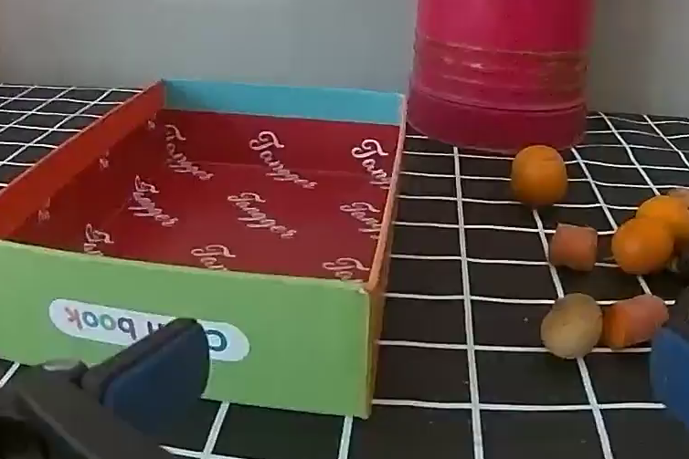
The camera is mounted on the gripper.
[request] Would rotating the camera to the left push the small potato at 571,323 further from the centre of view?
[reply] yes
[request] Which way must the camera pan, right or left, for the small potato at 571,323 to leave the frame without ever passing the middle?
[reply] left
